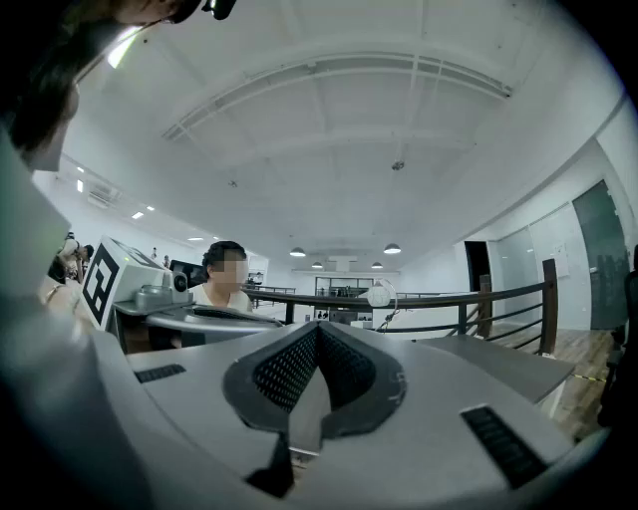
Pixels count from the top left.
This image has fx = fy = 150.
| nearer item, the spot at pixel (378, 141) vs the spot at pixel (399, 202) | The spot at pixel (378, 141). |
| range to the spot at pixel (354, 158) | 262 centimetres. |
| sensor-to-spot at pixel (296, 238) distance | 575 centimetres. |
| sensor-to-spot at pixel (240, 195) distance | 358 centimetres. |
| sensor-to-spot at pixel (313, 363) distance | 10 centimetres. |
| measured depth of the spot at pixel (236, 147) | 235 centimetres. |
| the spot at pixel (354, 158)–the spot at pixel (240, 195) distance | 293 centimetres. |
